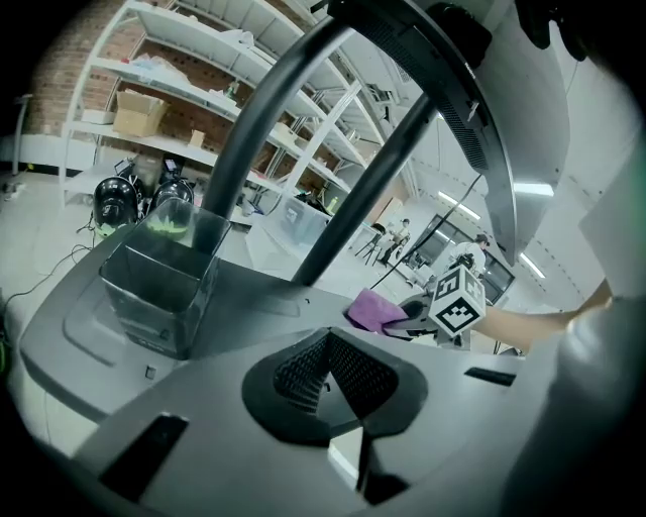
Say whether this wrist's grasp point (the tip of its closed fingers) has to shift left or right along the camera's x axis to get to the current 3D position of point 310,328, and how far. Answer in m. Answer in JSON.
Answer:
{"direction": "left", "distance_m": 0.029}

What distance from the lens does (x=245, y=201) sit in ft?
5.29

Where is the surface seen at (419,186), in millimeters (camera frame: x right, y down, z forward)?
(3041, -2189, 4190)

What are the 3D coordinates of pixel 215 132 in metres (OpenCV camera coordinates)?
(-1.151, -1.289, 1.142)

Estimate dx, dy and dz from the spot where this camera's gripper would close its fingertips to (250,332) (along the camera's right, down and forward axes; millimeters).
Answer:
(-96, 40, 50)

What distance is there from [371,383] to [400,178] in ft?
15.97

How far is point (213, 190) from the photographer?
173 mm

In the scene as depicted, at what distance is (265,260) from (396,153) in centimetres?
109.5

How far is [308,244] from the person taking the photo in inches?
42.42

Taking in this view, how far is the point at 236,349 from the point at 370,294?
260 millimetres

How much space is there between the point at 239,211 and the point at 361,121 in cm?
184.8

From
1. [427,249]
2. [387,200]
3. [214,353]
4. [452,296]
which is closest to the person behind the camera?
[214,353]

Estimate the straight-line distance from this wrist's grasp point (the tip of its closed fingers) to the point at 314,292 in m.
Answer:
0.19

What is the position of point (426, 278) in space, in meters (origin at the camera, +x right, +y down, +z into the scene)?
(3.209, 0.749, 4.252)

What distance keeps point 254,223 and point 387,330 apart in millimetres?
1322

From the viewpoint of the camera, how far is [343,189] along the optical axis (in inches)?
86.64

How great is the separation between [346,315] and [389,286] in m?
3.16

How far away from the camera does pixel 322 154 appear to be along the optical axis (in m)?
2.12

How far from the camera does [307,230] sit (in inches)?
39.58

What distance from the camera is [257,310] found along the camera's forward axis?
0.19m

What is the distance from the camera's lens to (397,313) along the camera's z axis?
28.8cm

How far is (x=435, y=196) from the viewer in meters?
4.07

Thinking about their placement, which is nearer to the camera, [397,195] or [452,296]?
[452,296]

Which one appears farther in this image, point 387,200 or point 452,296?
point 387,200

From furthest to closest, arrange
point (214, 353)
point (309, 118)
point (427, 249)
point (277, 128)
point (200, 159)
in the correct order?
1. point (427, 249)
2. point (309, 118)
3. point (277, 128)
4. point (200, 159)
5. point (214, 353)

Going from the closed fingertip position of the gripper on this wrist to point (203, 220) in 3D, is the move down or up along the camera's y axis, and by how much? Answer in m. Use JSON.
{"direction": "up", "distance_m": 0.087}

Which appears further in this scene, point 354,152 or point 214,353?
point 354,152
